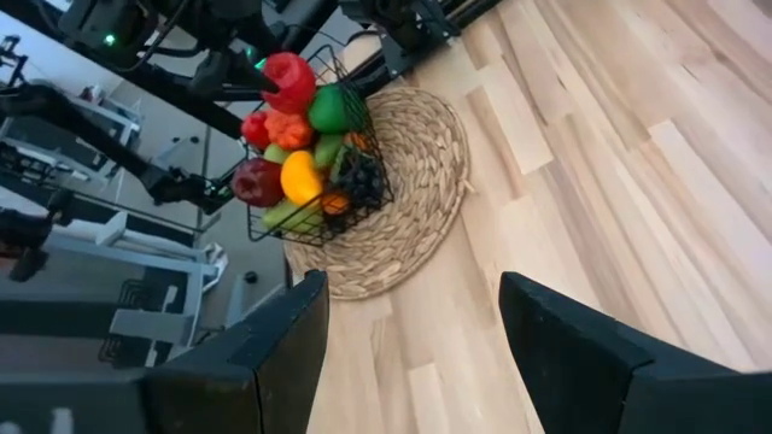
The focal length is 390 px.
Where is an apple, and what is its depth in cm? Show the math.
Position in the image: (287, 77)
Edge pixels: (288, 52), (288, 113)
Size in pixels = 113 - 52 = 61 px
True size ≈ 8.3 cm
Distance = focal length * true size / size in pixels = 390 * 8.3 / 61 = 53.1 cm
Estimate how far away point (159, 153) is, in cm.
340.9
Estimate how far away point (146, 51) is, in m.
0.44
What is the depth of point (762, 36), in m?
0.39
